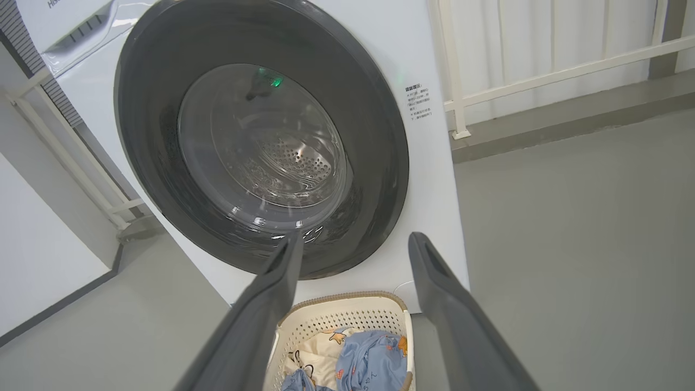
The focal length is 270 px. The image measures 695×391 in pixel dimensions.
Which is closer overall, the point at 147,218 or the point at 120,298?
the point at 120,298

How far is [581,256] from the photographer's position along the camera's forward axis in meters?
0.595

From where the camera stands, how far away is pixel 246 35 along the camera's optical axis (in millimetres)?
330

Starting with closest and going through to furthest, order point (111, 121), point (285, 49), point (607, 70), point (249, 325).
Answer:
point (249, 325), point (285, 49), point (111, 121), point (607, 70)

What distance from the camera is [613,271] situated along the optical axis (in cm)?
53.8

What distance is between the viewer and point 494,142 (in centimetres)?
106.0

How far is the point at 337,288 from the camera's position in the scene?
58.4cm

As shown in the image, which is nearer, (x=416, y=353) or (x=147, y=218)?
(x=416, y=353)

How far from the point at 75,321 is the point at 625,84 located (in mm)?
2496

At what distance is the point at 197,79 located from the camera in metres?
0.396

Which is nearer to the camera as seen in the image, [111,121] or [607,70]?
[111,121]

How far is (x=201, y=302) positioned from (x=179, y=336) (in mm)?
130

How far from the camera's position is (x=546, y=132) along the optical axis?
3.405 ft

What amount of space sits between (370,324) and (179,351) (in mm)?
585

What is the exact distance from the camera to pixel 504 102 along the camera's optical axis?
1.140 metres

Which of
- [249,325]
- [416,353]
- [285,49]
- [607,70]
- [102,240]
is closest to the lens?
[249,325]

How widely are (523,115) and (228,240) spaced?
125.6cm

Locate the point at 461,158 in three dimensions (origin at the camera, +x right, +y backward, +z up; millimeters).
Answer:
(477, -1105, 150)

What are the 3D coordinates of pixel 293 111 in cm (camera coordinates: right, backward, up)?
(-8.3, -42.8, 13.2)

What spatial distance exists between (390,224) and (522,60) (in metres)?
1.019

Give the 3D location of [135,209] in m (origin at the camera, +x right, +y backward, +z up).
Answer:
(-1.257, -1.583, -0.088)

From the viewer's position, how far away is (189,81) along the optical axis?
39.4 centimetres

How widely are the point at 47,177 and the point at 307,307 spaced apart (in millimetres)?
1649
